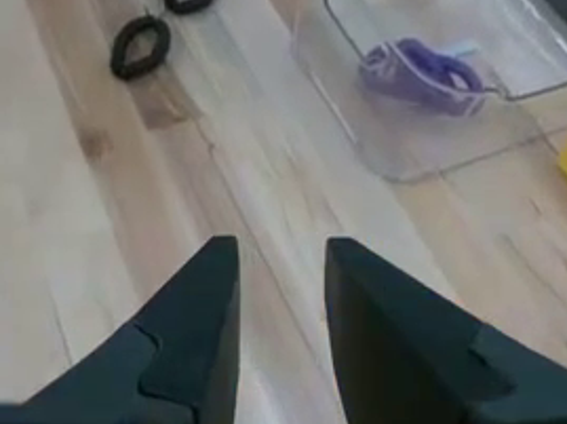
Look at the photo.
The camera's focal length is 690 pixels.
Putting the black spring keychain at (x=127, y=66) into the spot the purple keychain at (x=414, y=74) currently occupies means moving it which way in the image, left or right?
Options: left | right
right
A horizontal scan of the image sees the purple keychain at (x=414, y=74) before the black spring keychain at (x=127, y=66). At which edge, right or left, does the scan finish?
Options: right | left
left
